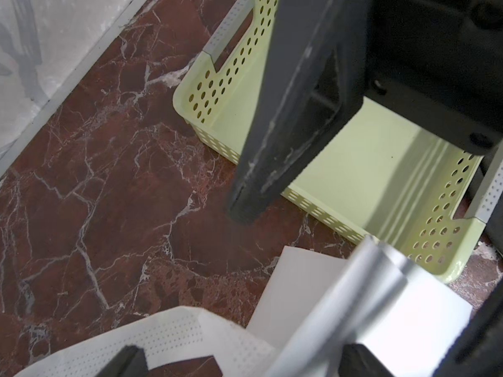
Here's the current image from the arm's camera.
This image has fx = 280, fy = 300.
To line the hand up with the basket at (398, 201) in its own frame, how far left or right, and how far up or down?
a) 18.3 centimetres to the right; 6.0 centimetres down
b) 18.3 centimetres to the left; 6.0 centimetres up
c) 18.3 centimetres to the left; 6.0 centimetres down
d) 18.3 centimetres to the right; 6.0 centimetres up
a
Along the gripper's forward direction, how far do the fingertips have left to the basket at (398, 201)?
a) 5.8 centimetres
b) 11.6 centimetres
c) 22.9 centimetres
c
